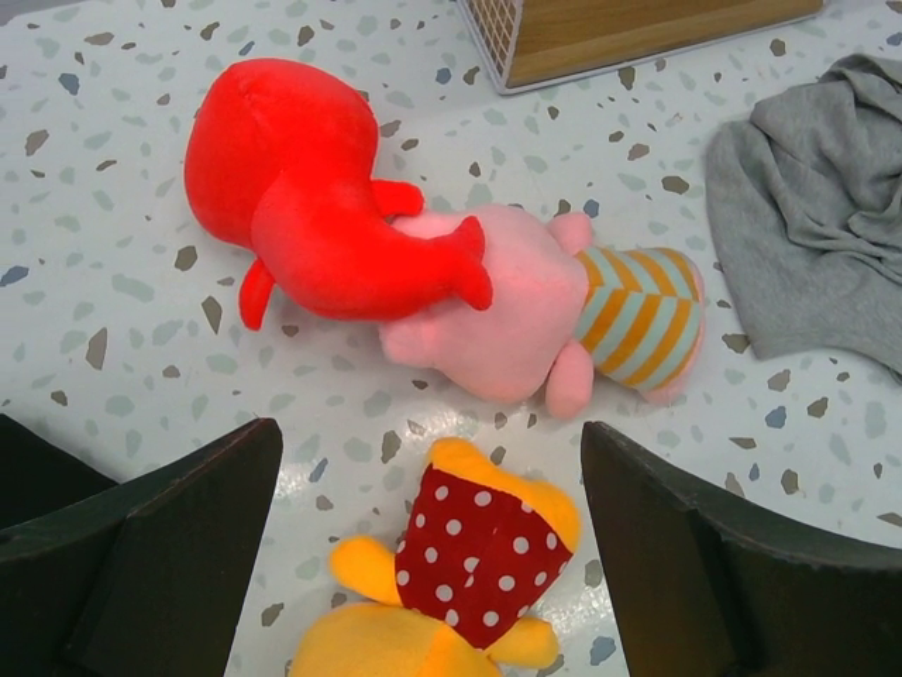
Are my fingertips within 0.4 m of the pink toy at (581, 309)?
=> yes
